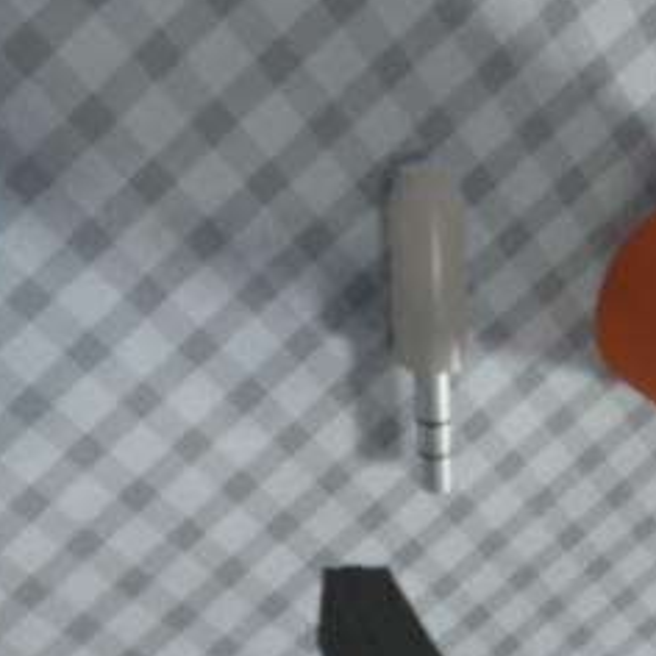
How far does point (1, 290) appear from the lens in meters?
0.115

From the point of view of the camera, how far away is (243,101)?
12.0 cm

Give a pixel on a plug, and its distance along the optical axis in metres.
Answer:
[429,304], 0.136 metres

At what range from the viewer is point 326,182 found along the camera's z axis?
0.434 ft

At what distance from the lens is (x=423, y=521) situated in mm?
173

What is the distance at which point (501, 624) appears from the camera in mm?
196
